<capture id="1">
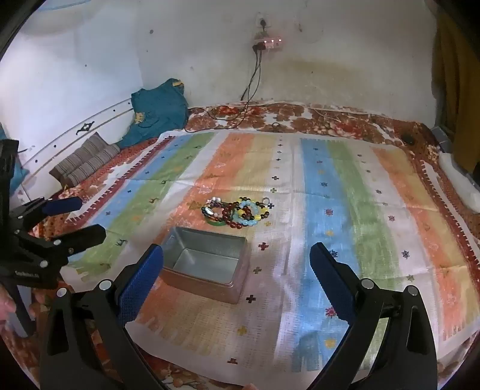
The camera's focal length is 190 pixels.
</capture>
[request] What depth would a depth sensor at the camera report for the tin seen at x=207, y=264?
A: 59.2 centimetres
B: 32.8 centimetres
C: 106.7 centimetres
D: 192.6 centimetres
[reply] B: 32.8 centimetres
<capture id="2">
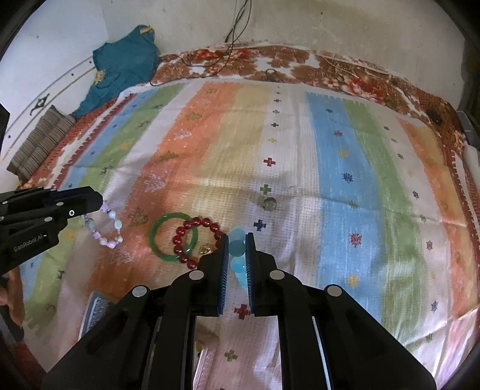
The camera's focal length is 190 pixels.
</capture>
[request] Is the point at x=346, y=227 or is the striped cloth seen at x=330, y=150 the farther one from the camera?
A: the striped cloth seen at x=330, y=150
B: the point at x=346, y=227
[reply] A: the striped cloth seen at x=330, y=150
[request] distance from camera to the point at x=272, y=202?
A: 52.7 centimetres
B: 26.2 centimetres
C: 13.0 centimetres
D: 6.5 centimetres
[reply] B: 26.2 centimetres
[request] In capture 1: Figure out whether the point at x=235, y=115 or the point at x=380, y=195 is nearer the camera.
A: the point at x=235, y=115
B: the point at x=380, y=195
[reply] B: the point at x=380, y=195
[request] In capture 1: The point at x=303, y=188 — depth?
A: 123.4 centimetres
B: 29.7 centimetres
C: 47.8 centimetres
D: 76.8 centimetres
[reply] C: 47.8 centimetres
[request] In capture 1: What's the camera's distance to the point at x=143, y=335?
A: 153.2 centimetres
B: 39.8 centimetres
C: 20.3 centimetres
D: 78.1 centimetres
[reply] C: 20.3 centimetres
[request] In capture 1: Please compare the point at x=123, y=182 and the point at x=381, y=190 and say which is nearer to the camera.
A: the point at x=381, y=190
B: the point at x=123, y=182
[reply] A: the point at x=381, y=190
